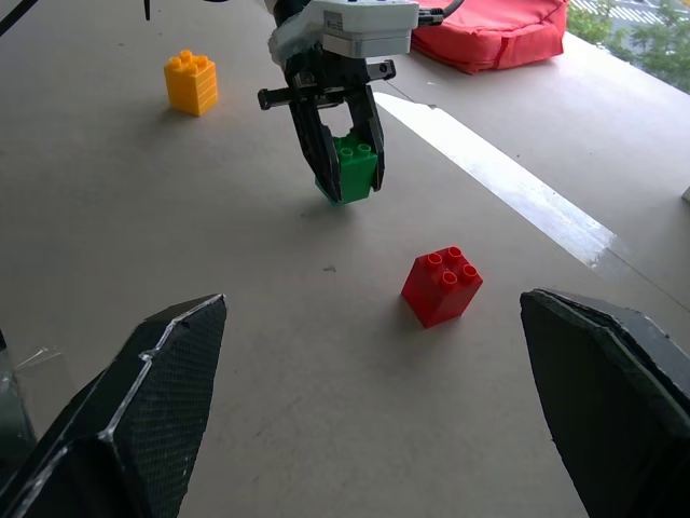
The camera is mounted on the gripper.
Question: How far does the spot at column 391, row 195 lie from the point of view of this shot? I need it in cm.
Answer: 33.8cm

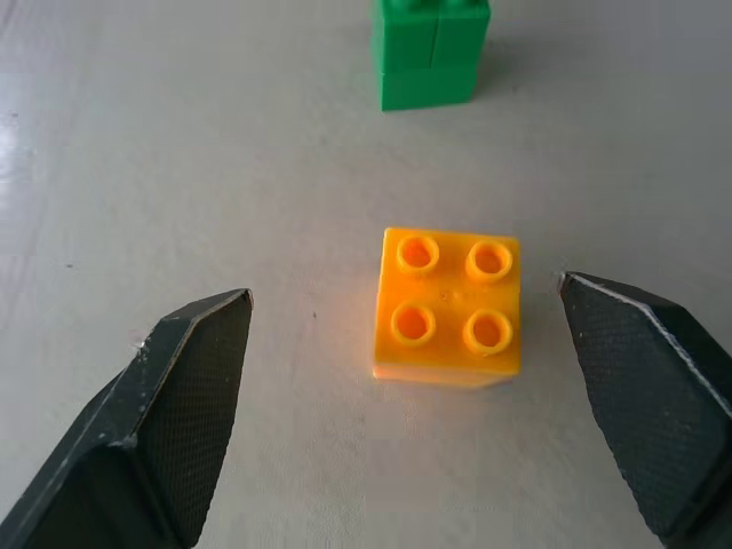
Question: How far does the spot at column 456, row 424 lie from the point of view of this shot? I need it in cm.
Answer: 12.6cm

